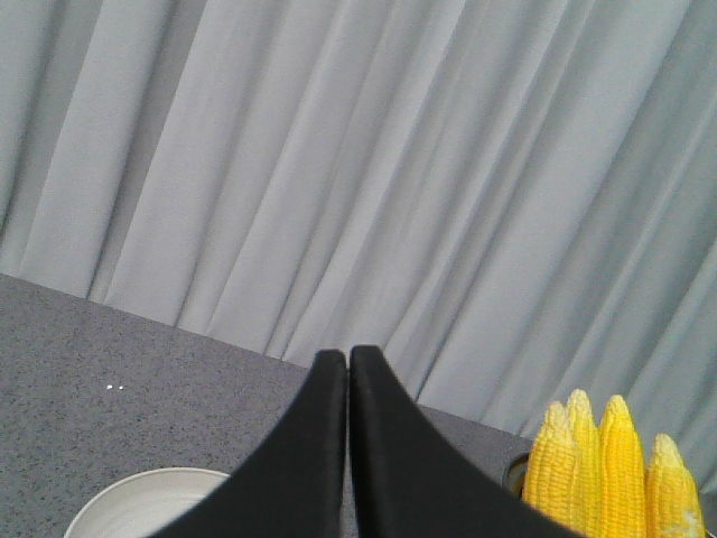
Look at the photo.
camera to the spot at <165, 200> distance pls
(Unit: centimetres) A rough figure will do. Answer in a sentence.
I'd say 72 cm.

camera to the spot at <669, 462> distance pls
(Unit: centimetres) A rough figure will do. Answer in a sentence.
I'd say 50 cm.

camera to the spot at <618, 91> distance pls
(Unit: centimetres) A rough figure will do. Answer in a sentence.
I'd say 74 cm.

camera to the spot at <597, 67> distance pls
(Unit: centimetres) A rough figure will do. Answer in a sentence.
I'd say 73 cm.

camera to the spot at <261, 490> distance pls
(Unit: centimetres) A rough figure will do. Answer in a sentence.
I'd say 7 cm.

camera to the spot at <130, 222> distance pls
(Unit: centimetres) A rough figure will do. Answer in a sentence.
I'd say 74 cm.

